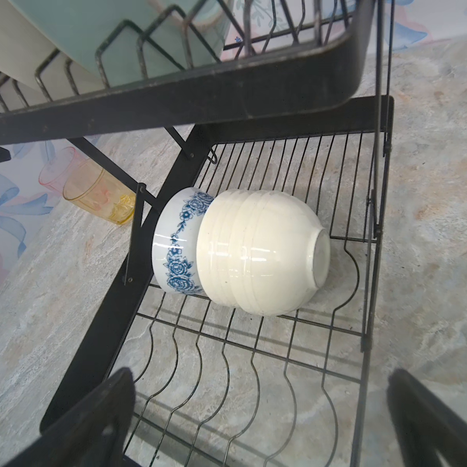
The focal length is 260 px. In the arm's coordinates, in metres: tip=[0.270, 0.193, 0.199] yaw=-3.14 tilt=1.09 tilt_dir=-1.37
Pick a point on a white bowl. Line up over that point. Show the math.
White bowl: pixel (259, 250)
Going straight down, the gripper lands at: (330, 402)
Gap right in the picture ≈ -0.026 m
Gap up in the picture ≈ 0.094 m
Picture right, in the arm's axes = (cos(yaw), sin(yaw)) = (cos(-3.14), sin(-3.14)) = (-1.000, -0.002)
Picture up, in the arm's axes = (-sin(yaw), cos(yaw)) = (0.002, -1.000)
Move = gap right × picture right + gap up × picture up = -0.026 × (-1.000, -0.002) + 0.094 × (0.002, -1.000) = (0.026, -0.094) m
Goal = tip + move = (0.270, 0.193) + (0.026, -0.094) = (0.296, 0.099) m
Distance to move = √(0.026² + (-0.094)²) = 0.098 m
Lined up already (within 0.02 m)? 0.098 ≥ 0.02, so no
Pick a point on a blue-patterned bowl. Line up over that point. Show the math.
Blue-patterned bowl: pixel (176, 242)
Going straight down, the gripper lands at: (330, 402)
Gap right in the picture ≈ -0.110 m
Gap up in the picture ≈ 0.120 m
Picture right, in the arm's axes = (cos(yaw), sin(yaw)) = (cos(-3.14), sin(-3.14)) = (-1.000, -0.002)
Picture up, in the arm's axes = (-sin(yaw), cos(yaw)) = (0.002, -1.000)
Move = gap right × picture right + gap up × picture up = -0.110 × (-1.000, -0.002) + 0.120 × (0.002, -1.000) = (0.110, -0.120) m
Goal = tip + move = (0.270, 0.193) + (0.110, -0.120) = (0.380, 0.073) m
Distance to move = √(0.110² + (-0.120)²) = 0.163 m
Lined up already (within 0.02 m)? 0.163 ≥ 0.02, so no
